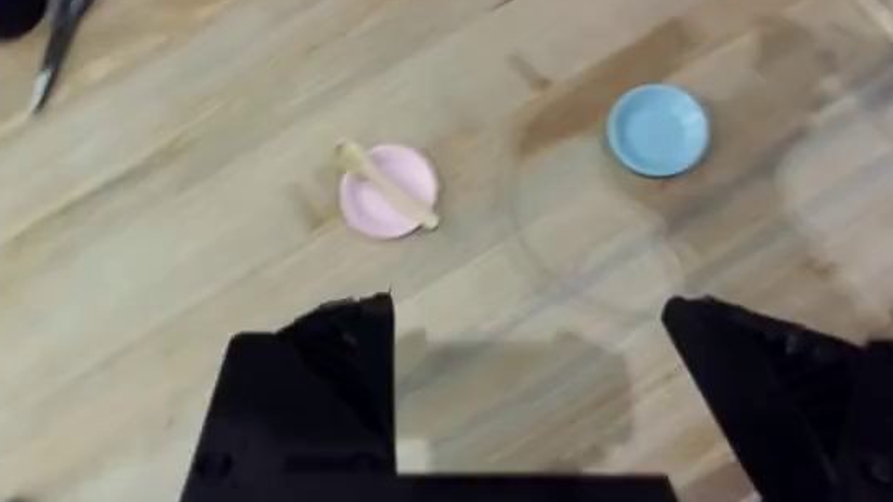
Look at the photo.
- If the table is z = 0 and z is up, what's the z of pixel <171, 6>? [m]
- approx. 0.000 metres
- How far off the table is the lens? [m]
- approx. 0.486 metres
